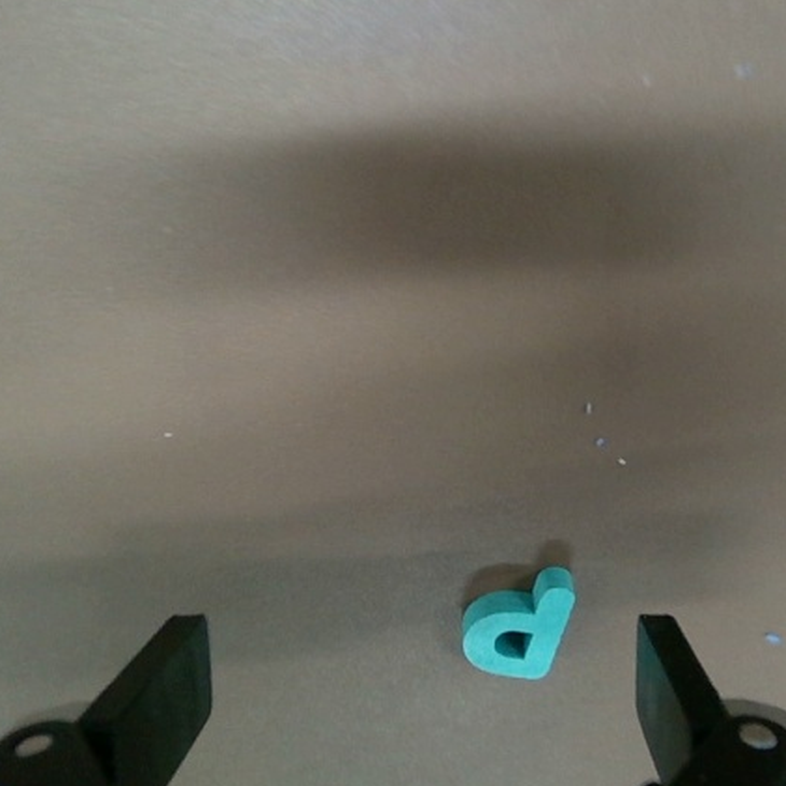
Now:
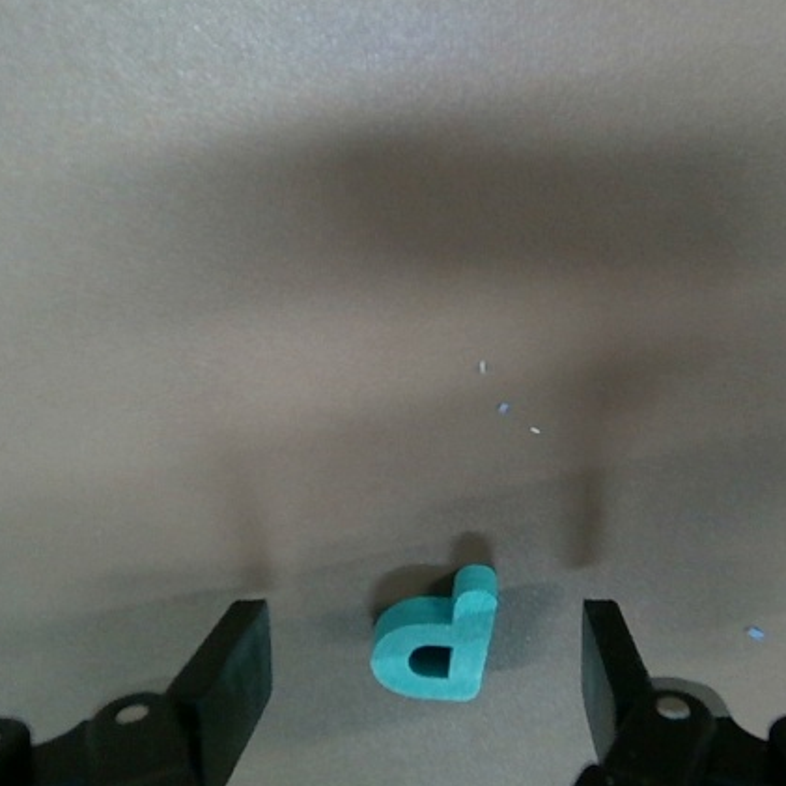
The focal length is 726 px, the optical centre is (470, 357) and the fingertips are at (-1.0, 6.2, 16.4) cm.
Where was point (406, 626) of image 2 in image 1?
[496, 614]
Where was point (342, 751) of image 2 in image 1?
[420, 716]
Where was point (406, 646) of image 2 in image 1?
[494, 631]
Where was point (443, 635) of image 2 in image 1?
[526, 623]
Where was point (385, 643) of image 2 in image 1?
[477, 627]
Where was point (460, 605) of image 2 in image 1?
[544, 600]
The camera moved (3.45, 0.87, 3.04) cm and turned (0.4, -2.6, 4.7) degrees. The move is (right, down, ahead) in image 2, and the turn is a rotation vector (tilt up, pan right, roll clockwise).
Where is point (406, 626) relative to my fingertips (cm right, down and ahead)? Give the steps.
In image 1: (496, 614)
Lens distortion: small
Corrected for the turn = (496, 614) rotated by (-0.4, 2.6, -4.7) degrees = (550, 616)
Disparity in x = 550 - 406 = 144 px
Pixels from centre = 550 - 470 = 80 px
Depth = (focal length * move right - pixels from centre * move ahead) / disparity = (726 * 3.45 - 80 * 3.04) / 144 = (2504.7 - 243.2) / 144 = 2261.5 / 144 = 15.7 cm
Right of the camera = (x - centre x) * depth / focal length = (406 - 470) * 15.7 / 726 = -1.4 cm
Down from the camera = (y - centre y) * depth / focal length = (626 - 357) * 15.7 / 726 = 5.8 cm
From the fingertips = (right, down, depth) - fingertips = (-1.4, 5.8, 15.7) - (-1.0, 6.2, 16.4) = (-0.4, -0.4, -0.7) cm
Would closing now pinch that exact spot? yes
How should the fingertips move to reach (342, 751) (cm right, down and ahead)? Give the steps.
In image 1: (420, 716)
Lens distortion: small
Corrected for the turn = (420, 716) rotated by (-0.4, 2.6, -4.7) degrees = (483, 723)
Disparity in x = 483 - 342 = 141 px
Pixels from centre = 483 - 470 = 13 px
Depth = (focal length * move right - pixels from centre * move ahead) / disparity = (726 * 3.45 - 13 * 3.04) / 141 = (2504.7 - 39.52) / 141 = 2465.18 / 141 = 17.5 cm
Right of the camera = (x - centre x) * depth / focal length = (342 - 470) * 17.5 / 726 = -3.1 cm
Down from the camera = (y - centre y) * depth / focal length = (751 - 357) * 17.5 / 726 = 9.5 cm
From the fingertips = (right, down, depth) - fingertips = (-3.1, 9.5, 17.5) - (-1.0, 6.2, 16.4) = (-2.1, 3.3, 1.1) cm
Would closing now pinch that exact spot? no
